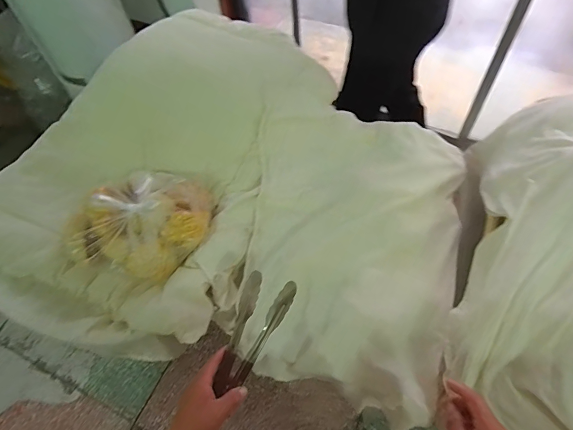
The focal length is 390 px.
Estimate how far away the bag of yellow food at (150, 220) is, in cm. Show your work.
Edge pixels: (66, 227), (210, 227)
True size ≈ 28.7 cm
Apparent size = 210 - 66 = 144 px
Depth = focal length * true size / apparent size = 390 * 28.7 / 144 = 77.7 cm
